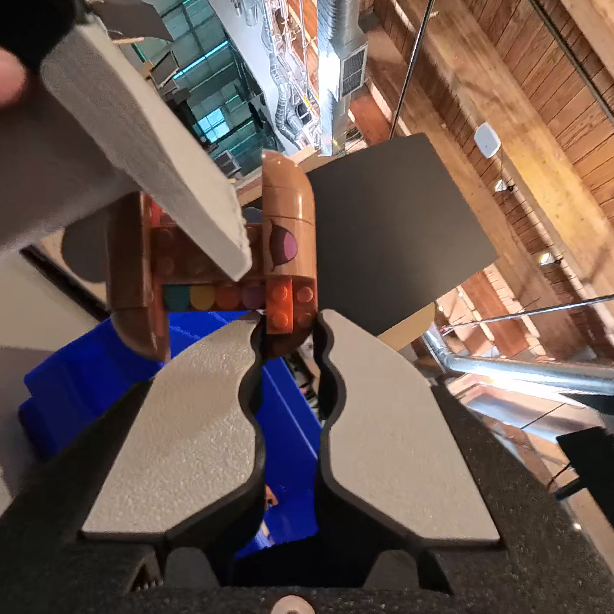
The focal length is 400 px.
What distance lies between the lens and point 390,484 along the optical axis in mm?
70

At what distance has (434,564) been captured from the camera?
5.9 cm

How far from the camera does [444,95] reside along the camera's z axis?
4574mm

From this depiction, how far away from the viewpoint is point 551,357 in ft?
14.977

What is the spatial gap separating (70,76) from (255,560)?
0.213 meters

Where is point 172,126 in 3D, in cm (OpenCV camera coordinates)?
(-3.0, -3.9, 9.1)

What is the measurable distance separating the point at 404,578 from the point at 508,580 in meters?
0.015

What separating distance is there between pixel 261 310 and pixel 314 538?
0.479 ft

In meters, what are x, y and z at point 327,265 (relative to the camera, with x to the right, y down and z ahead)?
(0.031, -0.063, 0.654)

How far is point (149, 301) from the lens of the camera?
112mm

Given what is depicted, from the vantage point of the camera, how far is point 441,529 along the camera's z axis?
2.47 inches

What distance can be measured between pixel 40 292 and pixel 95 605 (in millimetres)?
351

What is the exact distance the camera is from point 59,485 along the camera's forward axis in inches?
2.59

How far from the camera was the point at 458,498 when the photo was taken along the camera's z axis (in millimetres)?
68

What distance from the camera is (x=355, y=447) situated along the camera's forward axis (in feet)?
0.254

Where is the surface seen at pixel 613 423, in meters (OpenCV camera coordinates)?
(0.487, 0.189, 0.645)

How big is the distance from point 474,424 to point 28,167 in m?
0.110
